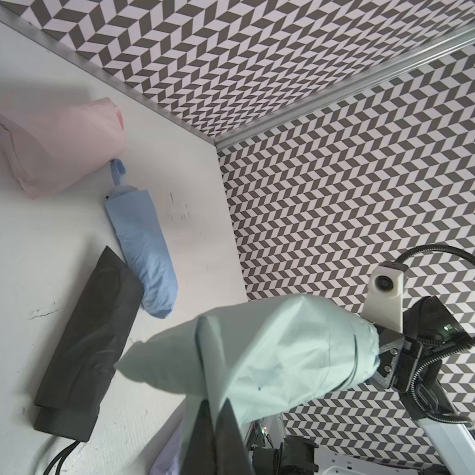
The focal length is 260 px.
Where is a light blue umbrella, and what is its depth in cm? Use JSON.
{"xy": [144, 246], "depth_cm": 36.1}
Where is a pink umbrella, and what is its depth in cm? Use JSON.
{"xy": [59, 143], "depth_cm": 28.2}
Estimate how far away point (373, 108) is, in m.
0.657
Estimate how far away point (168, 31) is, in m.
0.379
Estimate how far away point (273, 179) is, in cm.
79.0
